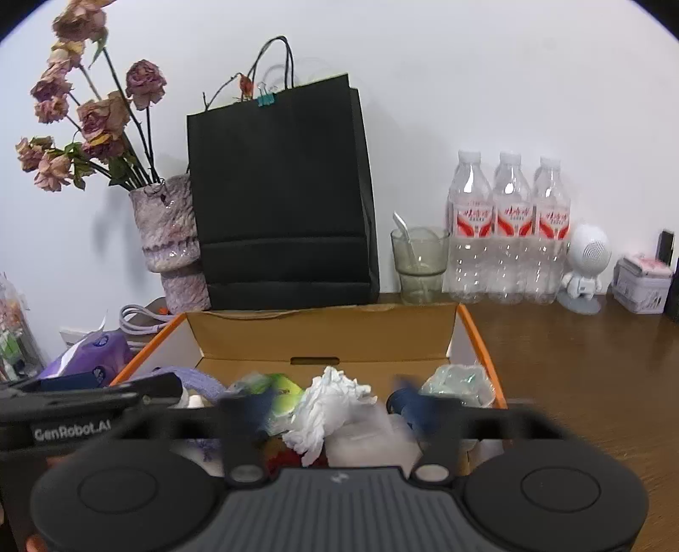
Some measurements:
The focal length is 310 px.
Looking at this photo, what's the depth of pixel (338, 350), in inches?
Approximately 14.2 inches.
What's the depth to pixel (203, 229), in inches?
The depth is 17.0 inches.
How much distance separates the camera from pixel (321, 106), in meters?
Estimated at 0.322 meters.
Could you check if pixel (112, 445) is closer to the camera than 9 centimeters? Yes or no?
yes
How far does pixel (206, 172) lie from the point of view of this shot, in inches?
The camera is 15.5 inches from pixel (206, 172).
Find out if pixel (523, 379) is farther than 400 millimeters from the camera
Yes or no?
no
